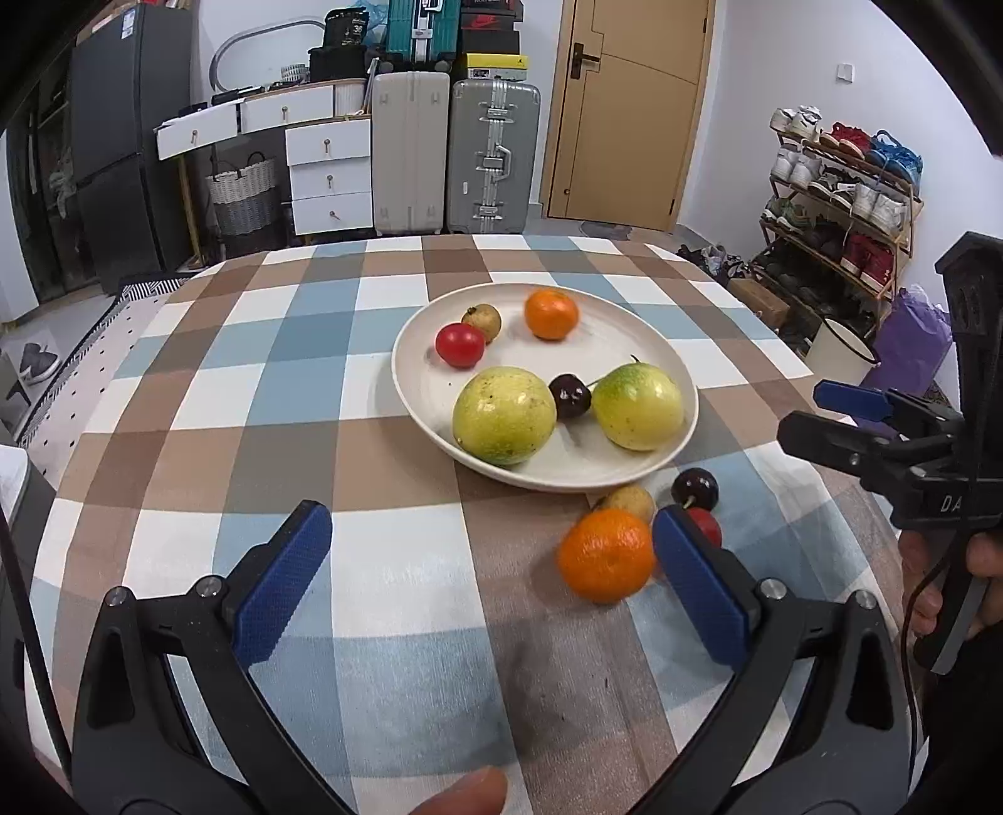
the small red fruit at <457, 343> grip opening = 3.6 cm.
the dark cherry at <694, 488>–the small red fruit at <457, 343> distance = 19.1 cm.
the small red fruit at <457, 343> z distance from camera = 28.3 cm.
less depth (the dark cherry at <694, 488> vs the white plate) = The dark cherry.
